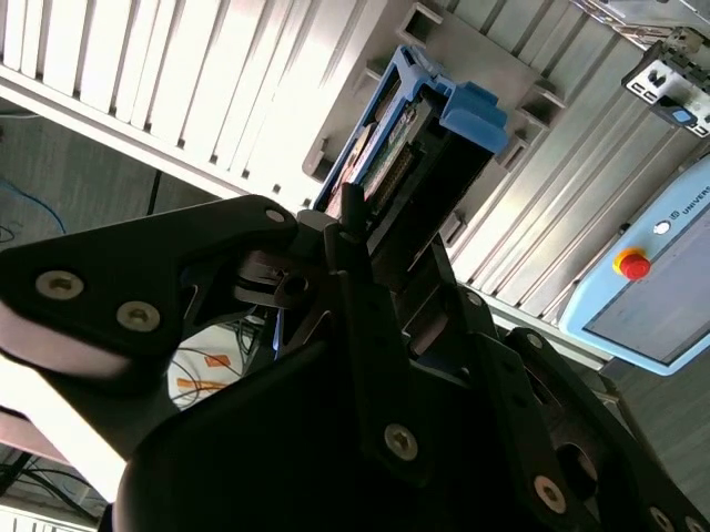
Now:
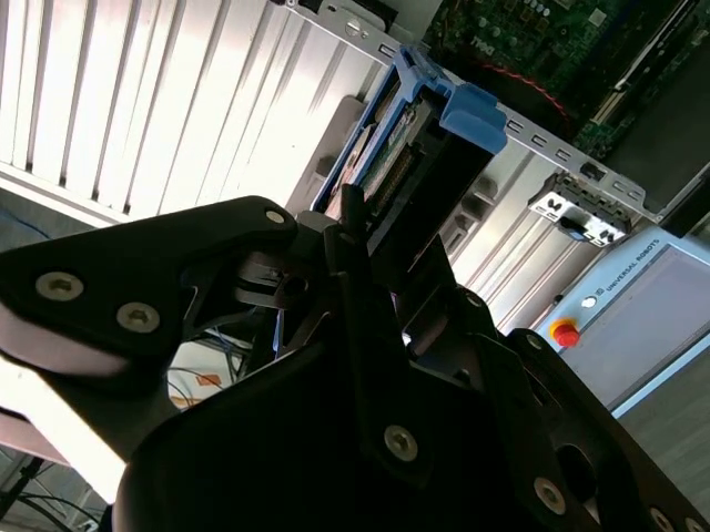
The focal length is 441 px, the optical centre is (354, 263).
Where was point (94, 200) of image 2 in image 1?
[112, 115]
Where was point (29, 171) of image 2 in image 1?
[39, 80]
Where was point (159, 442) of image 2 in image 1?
on the gripper
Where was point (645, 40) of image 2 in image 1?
out of view
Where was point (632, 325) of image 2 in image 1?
[706, 257]
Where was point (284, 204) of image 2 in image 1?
[324, 118]
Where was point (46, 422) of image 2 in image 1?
on the gripper
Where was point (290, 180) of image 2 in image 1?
[332, 88]
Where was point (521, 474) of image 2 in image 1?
on the gripper
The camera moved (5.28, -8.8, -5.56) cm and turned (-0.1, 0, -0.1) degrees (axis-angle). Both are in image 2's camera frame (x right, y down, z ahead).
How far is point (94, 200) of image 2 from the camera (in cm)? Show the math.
In image 1: (112, 115)
Lens distortion: small
Corrected for the turn = (112, 115) rotated by (0.1, 0, 0.1) degrees = (112, 114)
Shift in y = 114 - 200 = -86 px
Pixels from centre = 114 - 263 = -149 px
Depth = (focal length · move down - pixels from centre · move ahead) / shift = (441 · (-8.8) - (-149) · (-5.56)) / (-86) = (-3880.8 - 828.44) / (-86) = -4709.24 / (-86) = 54.8 cm
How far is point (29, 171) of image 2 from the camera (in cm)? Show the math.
In image 1: (39, 80)
Lens distortion: small
Corrected for the turn = (39, 80) rotated by (0.1, 0, 0.1) degrees = (39, 79)
Shift in y = 79 - 171 = -92 px
Pixels from centre = 79 - 263 = -184 px
Depth = (focal length · move down - pixels from centre · move ahead) / shift = (441 · (-8.8) - (-184) · (-5.56)) / (-92) = (-3880.8 - 1023.04) / (-92) = -4903.84 / (-92) = 53.3 cm
